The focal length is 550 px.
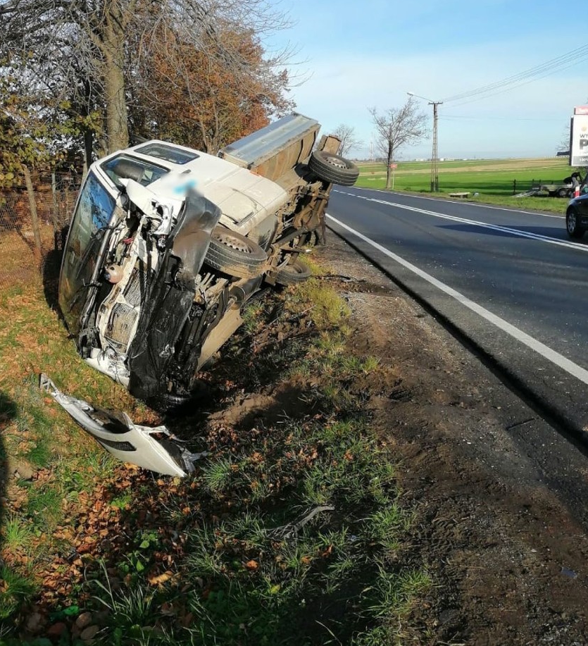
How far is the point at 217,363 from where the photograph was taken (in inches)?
264

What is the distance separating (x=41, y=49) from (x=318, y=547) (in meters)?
11.0

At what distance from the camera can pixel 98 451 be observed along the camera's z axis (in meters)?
5.37

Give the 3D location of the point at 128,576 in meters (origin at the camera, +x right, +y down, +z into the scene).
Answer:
(-1.03, 1.58, 3.42)

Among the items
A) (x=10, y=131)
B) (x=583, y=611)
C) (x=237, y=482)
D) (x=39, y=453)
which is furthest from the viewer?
(x=10, y=131)

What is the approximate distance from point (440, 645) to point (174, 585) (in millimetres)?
1591

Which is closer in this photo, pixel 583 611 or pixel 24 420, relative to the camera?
pixel 583 611

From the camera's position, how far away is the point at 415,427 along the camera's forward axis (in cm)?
390

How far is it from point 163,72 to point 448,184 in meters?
47.4

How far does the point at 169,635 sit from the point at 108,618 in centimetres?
65

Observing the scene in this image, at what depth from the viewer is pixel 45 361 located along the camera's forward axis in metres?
6.34

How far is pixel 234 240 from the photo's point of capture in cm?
473

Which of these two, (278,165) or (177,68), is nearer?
(278,165)

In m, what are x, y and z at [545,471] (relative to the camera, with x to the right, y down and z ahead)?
(1.53, 0.91, 3.35)

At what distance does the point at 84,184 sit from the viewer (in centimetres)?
600

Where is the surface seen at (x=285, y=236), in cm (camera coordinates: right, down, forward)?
(-10, -105, 661)

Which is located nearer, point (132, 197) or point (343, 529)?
point (343, 529)

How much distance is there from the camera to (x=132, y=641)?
9.23ft

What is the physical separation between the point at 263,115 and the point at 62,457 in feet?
60.0

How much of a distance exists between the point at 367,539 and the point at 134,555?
5.77ft

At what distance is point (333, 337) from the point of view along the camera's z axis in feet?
19.2

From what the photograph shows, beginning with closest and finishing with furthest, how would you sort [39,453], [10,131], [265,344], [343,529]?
[343,529] < [39,453] < [265,344] < [10,131]

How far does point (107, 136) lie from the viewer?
37.8 feet
